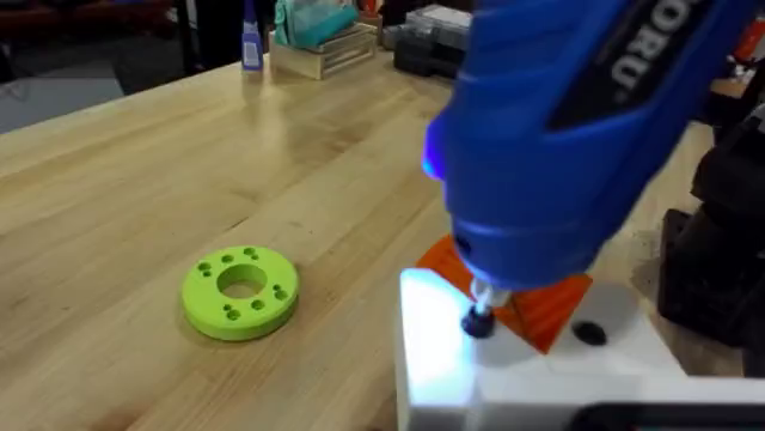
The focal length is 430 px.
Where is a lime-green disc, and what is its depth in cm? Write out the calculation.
Location: (234, 319)
Edges: (182, 293), (298, 293)
Size in the image = 298 - 182 = 116 px
True size ≈ 8.7 cm
Distance from the camera = focal length · true size / size in the image = 430 · 8.7 / 116 = 32.2 cm
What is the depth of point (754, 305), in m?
0.39
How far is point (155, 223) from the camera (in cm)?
41.9
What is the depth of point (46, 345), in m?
0.30
